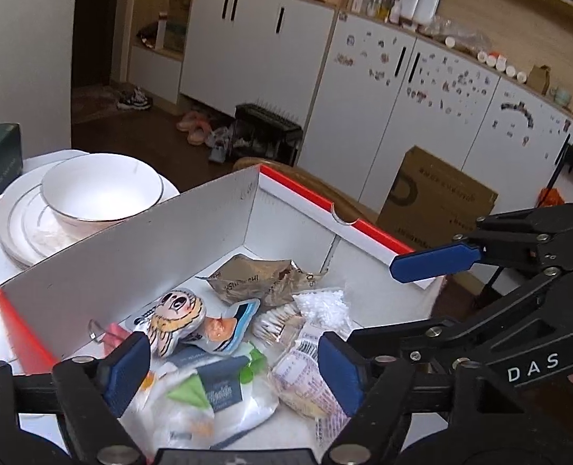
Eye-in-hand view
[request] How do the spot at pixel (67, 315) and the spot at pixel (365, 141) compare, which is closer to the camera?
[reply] spot at pixel (67, 315)
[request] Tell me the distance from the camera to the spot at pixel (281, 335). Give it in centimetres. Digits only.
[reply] 30
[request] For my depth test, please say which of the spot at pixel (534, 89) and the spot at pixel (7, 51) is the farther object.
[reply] spot at pixel (534, 89)
